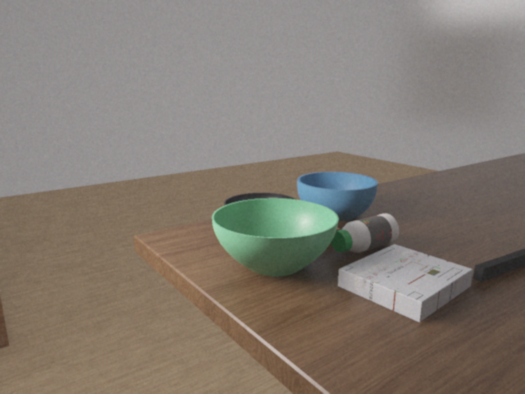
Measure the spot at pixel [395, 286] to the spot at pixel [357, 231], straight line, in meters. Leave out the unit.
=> 0.135
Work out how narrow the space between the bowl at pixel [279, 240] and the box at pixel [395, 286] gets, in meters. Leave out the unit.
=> 0.029
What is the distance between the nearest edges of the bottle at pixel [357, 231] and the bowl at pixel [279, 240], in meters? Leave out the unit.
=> 0.017
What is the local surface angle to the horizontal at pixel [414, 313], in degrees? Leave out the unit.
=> 90
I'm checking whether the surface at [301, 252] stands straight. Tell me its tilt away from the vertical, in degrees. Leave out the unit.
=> 22
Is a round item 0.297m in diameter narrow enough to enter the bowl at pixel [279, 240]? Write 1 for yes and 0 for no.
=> 0
